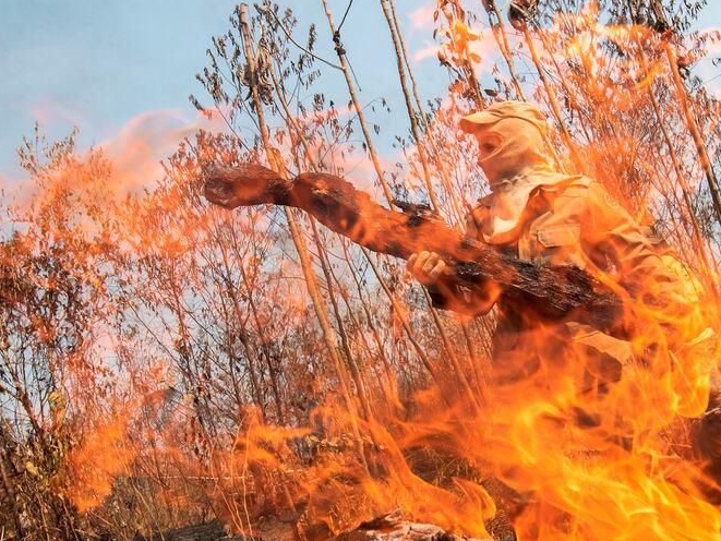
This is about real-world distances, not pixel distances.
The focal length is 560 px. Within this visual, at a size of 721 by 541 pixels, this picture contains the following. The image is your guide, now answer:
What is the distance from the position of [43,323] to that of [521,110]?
278 inches

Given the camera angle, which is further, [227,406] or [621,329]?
[227,406]

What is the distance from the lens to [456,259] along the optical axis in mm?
1991

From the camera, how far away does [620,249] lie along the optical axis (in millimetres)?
2003

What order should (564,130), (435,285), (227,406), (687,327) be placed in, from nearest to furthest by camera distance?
1. (687,327)
2. (435,285)
3. (564,130)
4. (227,406)

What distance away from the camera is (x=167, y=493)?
381 inches

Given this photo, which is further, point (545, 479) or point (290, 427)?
point (290, 427)

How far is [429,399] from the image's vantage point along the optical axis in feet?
34.8

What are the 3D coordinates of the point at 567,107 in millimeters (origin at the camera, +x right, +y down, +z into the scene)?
(2994, -2355, 8138)

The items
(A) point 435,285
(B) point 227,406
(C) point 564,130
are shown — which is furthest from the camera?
(B) point 227,406

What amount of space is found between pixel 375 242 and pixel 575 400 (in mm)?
911

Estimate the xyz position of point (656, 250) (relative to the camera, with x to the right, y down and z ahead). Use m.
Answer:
(1.03, -0.07, 1.96)

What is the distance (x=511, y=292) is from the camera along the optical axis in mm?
1940

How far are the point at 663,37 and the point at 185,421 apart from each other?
794cm

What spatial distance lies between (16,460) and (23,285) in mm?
2257

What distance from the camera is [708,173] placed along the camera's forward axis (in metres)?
4.41

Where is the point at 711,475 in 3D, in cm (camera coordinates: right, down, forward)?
(111, 65, 179)

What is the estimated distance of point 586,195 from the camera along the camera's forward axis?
6.73 feet

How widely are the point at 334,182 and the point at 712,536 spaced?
1.73 m

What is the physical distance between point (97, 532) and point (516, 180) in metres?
7.22

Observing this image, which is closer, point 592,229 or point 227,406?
point 592,229

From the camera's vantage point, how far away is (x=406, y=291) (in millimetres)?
9937

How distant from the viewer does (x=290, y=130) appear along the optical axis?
8.44 metres
